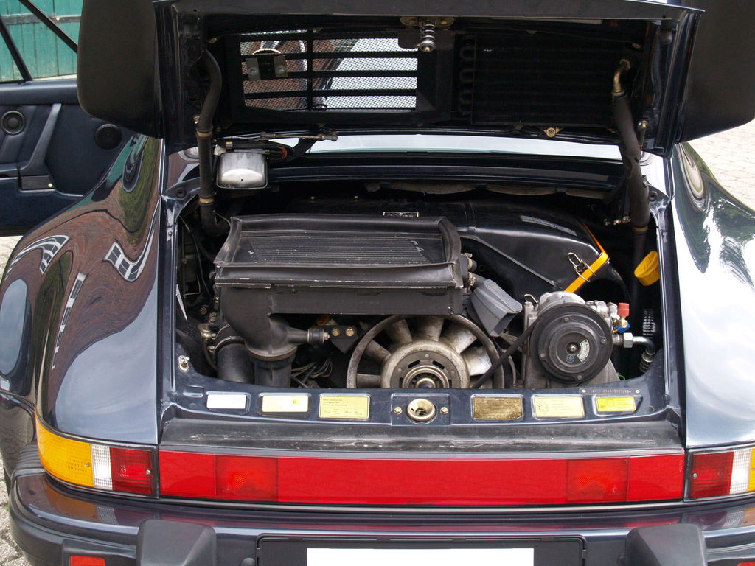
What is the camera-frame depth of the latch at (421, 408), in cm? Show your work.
Edges: (406, 410), (436, 410)
Physical size across the line of sight: about 5.3 cm
Apparent size = 436 - 406 = 30 px
Focal length: about 1440 px
Depth = focal length * physical size / apparent size = 1440 * 5.3 / 30 = 254.4 cm
